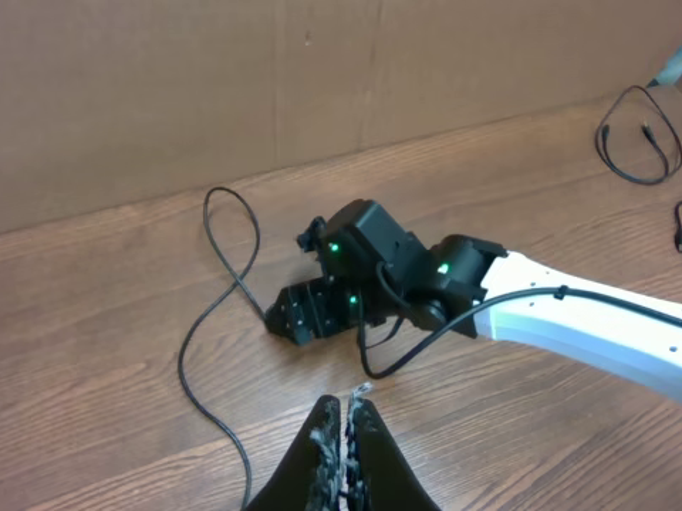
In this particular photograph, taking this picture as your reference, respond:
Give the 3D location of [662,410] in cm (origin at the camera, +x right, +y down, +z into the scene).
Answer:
(43.2, 20.9, 60.4)

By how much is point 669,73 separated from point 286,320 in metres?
0.999

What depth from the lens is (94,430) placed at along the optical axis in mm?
542

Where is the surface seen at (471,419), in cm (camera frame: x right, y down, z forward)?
(16.5, 20.8, 58.0)

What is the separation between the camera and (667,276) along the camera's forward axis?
28.24 inches

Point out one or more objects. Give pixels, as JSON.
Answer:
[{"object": "cable", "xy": [181, 364]}]

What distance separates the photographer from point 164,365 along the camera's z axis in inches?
23.13

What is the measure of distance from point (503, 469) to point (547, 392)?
122 mm

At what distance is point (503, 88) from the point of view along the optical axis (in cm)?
80.2

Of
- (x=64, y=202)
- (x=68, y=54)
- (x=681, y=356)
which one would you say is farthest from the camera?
(x=64, y=202)

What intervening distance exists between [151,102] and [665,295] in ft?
2.600

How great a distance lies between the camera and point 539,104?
2.884 feet

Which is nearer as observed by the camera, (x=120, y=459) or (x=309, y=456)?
(x=309, y=456)

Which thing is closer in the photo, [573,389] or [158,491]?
[158,491]

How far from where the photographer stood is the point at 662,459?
571 millimetres

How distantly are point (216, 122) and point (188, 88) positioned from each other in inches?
2.69

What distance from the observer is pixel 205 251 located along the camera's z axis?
67.8 cm

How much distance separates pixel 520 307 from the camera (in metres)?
0.356
